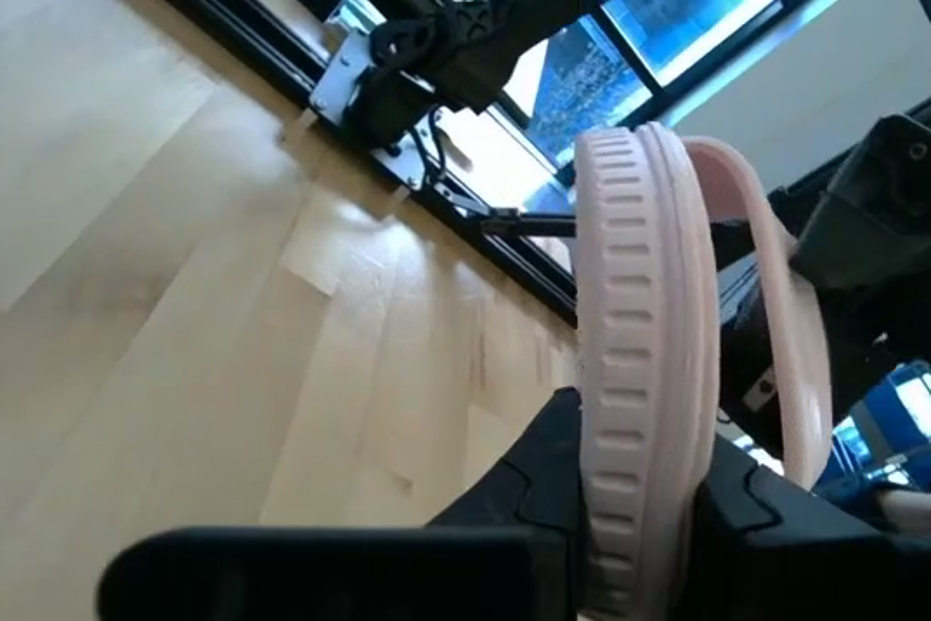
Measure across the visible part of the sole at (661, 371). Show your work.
True span ≈ 1.8 cm
Edge pixels: (580, 373), (719, 370)
Span in pixels = √((719 - 580)² + (373 - 370)²) = 139 px
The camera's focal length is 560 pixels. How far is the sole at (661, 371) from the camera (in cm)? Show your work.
Distance = focal length · true span / span in pixels = 560 · 1.8 / 139 = 7.3 cm
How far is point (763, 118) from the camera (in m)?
3.04
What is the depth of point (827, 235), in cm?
16.9
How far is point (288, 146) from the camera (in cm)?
47.1
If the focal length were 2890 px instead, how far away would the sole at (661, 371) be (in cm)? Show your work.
Distance = focal length · true span / span in pixels = 2890 · 1.8 / 139 = 37.4 cm
